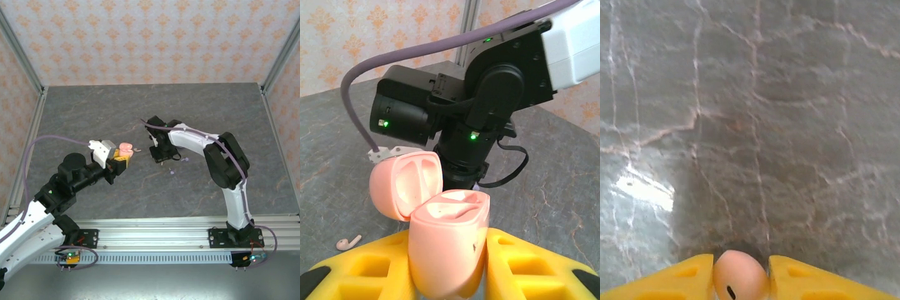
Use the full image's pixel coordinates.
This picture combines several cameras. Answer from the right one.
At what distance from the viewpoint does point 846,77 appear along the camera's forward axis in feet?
0.259

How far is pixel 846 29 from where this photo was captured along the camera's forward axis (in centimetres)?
7.6

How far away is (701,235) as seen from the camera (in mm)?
95

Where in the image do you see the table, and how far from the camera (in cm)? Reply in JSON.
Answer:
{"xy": [645, 188], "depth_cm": 9.1}

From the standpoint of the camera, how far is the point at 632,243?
0.320 ft

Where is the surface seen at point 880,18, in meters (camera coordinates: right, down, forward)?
(0.030, -0.030, 0.074)

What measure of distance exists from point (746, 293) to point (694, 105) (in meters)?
0.052

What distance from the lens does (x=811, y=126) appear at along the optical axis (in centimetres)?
8.3

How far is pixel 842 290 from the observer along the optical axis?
0.070 metres

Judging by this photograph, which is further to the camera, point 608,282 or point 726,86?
point 608,282

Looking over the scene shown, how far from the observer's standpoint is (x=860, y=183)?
0.088 metres

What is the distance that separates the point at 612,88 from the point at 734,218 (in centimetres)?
4.8

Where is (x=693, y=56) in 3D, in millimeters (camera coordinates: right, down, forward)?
(-14, -23, 79)

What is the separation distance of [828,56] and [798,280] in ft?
0.174

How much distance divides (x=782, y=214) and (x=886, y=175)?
0.098 feet

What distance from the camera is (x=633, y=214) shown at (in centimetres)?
9.4
